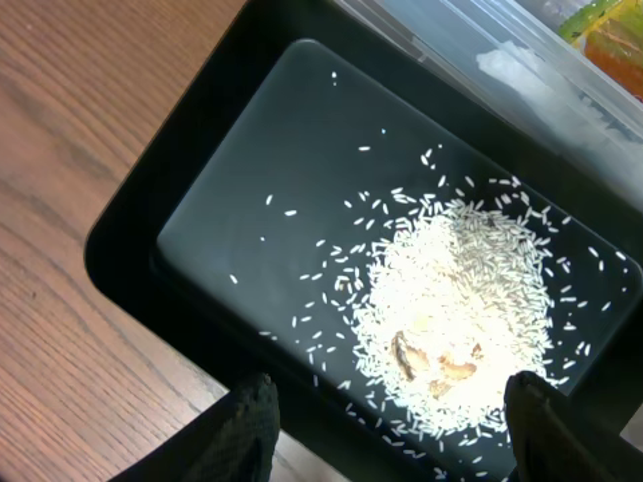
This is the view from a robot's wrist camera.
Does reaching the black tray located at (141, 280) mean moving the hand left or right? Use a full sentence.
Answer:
To reach the black tray located at (141, 280), the hand has to go left.
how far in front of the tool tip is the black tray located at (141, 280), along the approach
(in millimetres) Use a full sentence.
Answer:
Ignoring sideways offset, the black tray located at (141, 280) is ahead of the fingertips along the gripper's pointing direction by 144 millimetres.
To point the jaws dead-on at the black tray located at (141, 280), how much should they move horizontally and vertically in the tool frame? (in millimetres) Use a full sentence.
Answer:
To line the gripper up with the black tray located at (141, 280) in its own frame, it should move 142 millimetres to the left and 58 millimetres down.
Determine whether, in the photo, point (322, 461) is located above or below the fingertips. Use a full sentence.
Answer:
In the photo, point (322, 461) is below the fingertips.
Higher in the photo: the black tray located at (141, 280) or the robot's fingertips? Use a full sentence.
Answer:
The black tray located at (141, 280) is higher in the photo.
